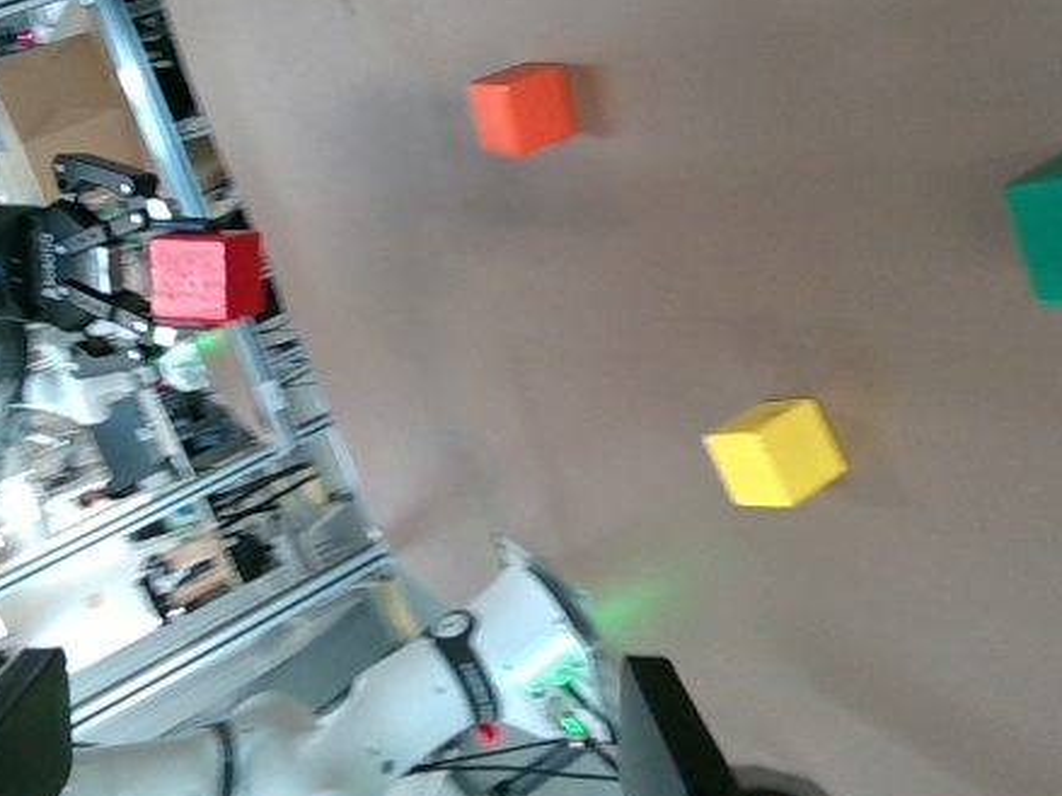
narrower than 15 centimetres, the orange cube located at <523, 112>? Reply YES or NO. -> YES
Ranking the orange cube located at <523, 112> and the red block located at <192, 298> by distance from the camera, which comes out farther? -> The orange cube
